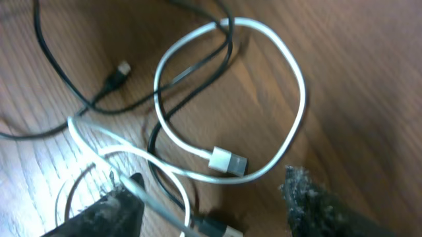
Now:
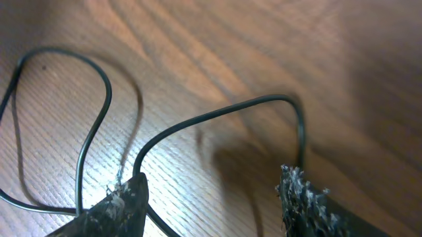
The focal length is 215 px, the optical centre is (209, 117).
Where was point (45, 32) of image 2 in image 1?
[162, 42]
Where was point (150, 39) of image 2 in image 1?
[265, 88]
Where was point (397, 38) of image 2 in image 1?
out of view
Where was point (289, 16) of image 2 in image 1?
[388, 111]
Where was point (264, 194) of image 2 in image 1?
out of view
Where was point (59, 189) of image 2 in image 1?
hidden
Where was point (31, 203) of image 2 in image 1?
hidden
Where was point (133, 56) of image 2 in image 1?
[246, 97]
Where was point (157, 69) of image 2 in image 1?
[266, 117]
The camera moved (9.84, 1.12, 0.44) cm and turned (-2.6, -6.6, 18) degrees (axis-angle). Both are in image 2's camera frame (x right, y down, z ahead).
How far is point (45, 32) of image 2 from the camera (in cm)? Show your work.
In image 1: (162, 42)
Lens distortion: small
Without the rotation = (162, 42) rotated by (2.6, 6.6, -18) degrees = (164, 47)
Disparity in x = 164 − 45 = 119 px
Pixels from centre = 164 − 209 = -45 px
Depth = (focal length × move right − pixels from centre × move ahead) / disparity = (215 × 9.84 − (-45) × 0.44) / 119 = (2115.6 − (-19.8)) / 119 = 2135.4 / 119 = 17.9 cm
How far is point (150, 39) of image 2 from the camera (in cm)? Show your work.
In image 1: (265, 88)
Lens distortion: small
Without the rotation = (265, 88) rotated by (2.6, 6.6, -18) degrees = (279, 56)
Disparity in x = 279 − 150 = 129 px
Pixels from centre = 279 − 209 = 70 px
Depth = (focal length × move right − pixels from centre × move ahead) / disparity = (215 × 9.84 − 70 × 0.44) / 129 = (2115.6 − 30.8) / 129 = 2084.8 / 129 = 16.2 cm
